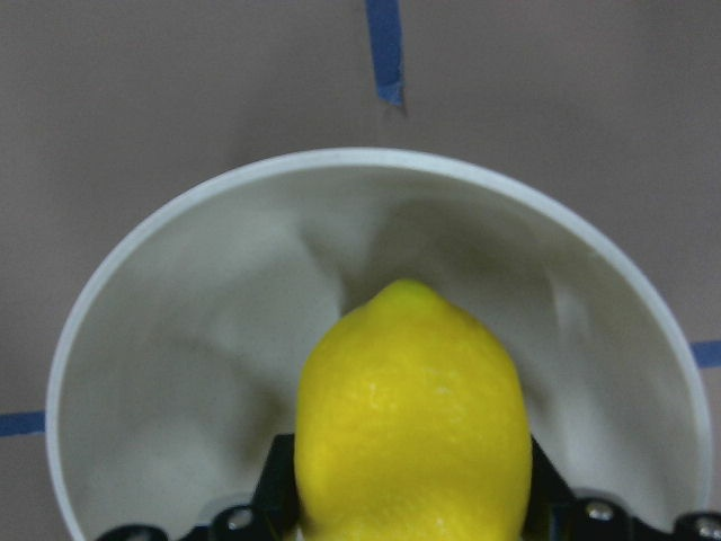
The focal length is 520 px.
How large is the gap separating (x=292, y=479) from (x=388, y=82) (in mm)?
119

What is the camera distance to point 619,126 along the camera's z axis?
0.16 m

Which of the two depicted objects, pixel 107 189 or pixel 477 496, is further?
pixel 107 189

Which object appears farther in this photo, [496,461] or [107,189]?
[107,189]

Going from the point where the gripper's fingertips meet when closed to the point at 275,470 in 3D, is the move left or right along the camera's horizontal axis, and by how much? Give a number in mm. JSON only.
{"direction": "left", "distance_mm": 34}

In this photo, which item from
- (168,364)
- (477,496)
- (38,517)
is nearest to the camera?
(477,496)

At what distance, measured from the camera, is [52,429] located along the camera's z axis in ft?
0.40

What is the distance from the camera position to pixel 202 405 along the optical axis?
16.8cm

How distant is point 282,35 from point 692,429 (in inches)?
6.16

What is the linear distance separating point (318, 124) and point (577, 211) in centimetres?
8.8

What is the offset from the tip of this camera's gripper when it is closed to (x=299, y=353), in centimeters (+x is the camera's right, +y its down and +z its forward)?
(-3.5, -2.8, 2.7)

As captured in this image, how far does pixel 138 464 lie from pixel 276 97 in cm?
11.8

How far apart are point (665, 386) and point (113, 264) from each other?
13.2 centimetres

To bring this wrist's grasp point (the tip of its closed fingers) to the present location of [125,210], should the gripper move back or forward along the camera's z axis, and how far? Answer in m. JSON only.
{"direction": "forward", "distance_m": 0.022}

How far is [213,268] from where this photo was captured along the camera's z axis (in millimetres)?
151

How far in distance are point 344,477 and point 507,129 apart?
114 millimetres

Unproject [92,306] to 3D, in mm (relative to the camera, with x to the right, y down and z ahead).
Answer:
(-59, 8, 115)

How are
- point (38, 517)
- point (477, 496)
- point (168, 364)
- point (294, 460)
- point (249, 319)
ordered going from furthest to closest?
point (38, 517) → point (249, 319) → point (168, 364) → point (294, 460) → point (477, 496)

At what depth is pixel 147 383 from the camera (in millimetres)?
148

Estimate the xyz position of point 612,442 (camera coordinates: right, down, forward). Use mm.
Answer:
(77, 53, 161)

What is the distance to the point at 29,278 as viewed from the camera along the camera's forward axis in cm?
19.3

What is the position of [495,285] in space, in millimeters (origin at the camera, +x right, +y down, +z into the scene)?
(44, 5, 175)

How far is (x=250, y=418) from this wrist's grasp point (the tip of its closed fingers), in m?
0.06

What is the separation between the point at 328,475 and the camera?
0.378 feet

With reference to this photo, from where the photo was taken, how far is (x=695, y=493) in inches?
4.84

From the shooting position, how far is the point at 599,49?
156 mm
